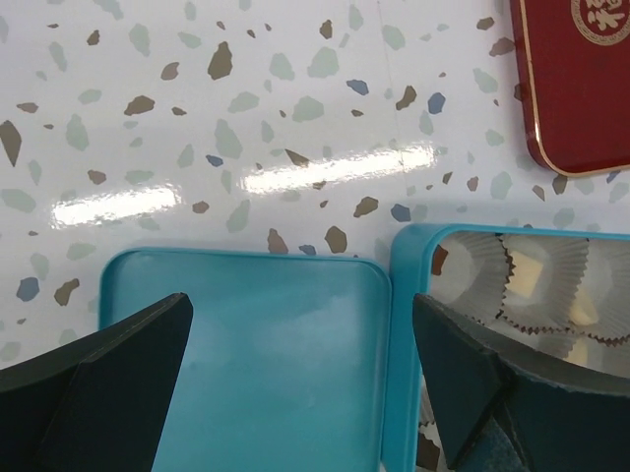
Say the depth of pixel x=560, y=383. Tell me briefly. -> From the lens, pixel x=560, y=383 is about 6.5 centimeters away.
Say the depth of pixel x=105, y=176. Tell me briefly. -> From the lens, pixel x=105, y=176 is about 23.9 centimeters away.
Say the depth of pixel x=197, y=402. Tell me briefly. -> From the lens, pixel x=197, y=402 is about 25.4 centimeters away.
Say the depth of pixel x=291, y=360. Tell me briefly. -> From the lens, pixel x=291, y=360 is about 26.2 centimeters away.
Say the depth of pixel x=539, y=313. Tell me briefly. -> From the lens, pixel x=539, y=313 is about 27.0 centimeters away.
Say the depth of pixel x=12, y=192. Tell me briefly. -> From the lens, pixel x=12, y=192 is about 23.2 centimeters away.
